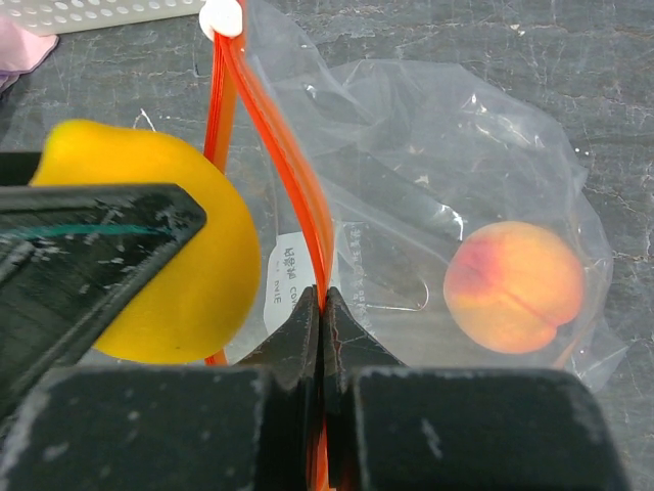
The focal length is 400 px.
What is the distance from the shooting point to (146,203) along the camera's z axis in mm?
91

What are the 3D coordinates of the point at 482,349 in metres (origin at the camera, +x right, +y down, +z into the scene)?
(0.118, 0.077, 0.299)

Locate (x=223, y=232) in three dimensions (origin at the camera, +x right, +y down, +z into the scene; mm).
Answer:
(-30, -4, 115)

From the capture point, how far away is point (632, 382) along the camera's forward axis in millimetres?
285

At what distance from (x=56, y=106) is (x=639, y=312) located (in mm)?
516

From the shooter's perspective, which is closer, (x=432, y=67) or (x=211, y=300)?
(x=211, y=300)

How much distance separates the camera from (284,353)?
3.37 inches

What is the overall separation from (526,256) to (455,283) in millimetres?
56

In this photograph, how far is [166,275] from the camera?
10.6 cm

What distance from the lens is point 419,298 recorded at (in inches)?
12.17

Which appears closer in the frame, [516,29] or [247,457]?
[247,457]

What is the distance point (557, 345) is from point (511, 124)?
17.2cm

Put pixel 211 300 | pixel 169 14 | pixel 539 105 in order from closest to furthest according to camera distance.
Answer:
pixel 211 300, pixel 539 105, pixel 169 14

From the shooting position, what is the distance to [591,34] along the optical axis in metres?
0.31

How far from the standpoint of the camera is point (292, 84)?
13.19 inches

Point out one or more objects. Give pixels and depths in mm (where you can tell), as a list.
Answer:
- white slider [221,17]: 145 mm
- orange-red zipper [296,174]
- peach fruit [514,287]: 296 mm

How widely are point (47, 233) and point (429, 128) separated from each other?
290 millimetres

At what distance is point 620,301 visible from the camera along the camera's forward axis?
0.953ft
